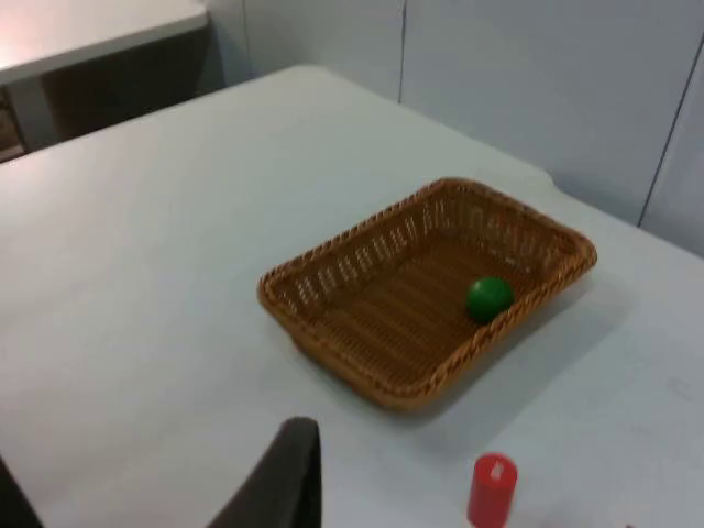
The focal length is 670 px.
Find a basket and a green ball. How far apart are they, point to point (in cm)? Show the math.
Basket: at (370, 303), depth: about 65.4 cm
Green ball: at (490, 296), depth: about 60.5 cm
Gap in the image plane: about 10.7 cm
Depth gap = 65.4 - 60.5 = 4.9 cm
Distance = sqrt(gap in the image plane^2 + depth gap^2) = sqrt(10.7^2 + 4.9^2) = 11.8 cm
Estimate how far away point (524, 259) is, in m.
0.695
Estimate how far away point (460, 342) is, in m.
0.613
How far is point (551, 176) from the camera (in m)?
0.876
